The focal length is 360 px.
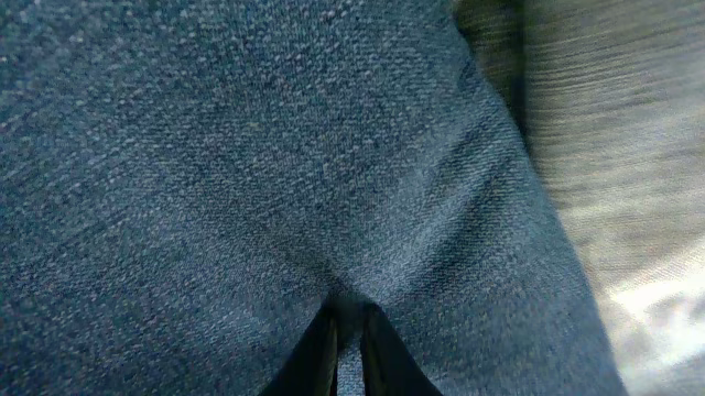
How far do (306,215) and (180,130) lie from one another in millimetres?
34

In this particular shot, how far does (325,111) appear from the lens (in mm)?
81

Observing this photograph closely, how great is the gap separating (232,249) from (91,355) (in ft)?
0.15

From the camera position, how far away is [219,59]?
0.07 m

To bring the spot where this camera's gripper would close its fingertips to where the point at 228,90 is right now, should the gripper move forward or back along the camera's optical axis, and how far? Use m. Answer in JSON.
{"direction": "back", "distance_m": 0.019}

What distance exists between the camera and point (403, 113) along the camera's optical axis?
0.276ft

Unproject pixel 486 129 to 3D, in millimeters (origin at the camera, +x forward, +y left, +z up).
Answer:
(91, -34, 18)

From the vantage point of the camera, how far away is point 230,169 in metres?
0.08

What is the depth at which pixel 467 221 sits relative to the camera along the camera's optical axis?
98mm

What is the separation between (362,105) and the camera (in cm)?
8.2

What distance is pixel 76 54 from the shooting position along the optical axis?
0.07 metres

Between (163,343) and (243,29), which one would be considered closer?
(243,29)

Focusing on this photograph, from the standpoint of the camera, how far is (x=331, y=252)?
9.2 cm

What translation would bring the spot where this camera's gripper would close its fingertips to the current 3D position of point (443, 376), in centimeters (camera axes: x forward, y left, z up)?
(1.4, -2.8, -2.1)

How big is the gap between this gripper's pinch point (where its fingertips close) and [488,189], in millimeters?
52

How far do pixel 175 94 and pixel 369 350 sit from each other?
2.67 inches

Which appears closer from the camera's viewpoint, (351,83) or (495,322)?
(351,83)

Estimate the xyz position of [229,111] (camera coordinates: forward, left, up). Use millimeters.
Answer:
(78, 27, 19)

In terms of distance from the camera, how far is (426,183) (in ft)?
0.30

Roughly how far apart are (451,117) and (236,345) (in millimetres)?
83

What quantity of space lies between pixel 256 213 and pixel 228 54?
0.04 meters

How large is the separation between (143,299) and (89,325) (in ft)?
0.05

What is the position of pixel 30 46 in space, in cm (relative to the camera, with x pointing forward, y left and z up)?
(6.8, 6.2, 2.9)

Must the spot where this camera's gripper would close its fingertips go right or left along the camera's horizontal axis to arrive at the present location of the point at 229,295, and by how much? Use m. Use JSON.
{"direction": "left", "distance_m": 0.031}
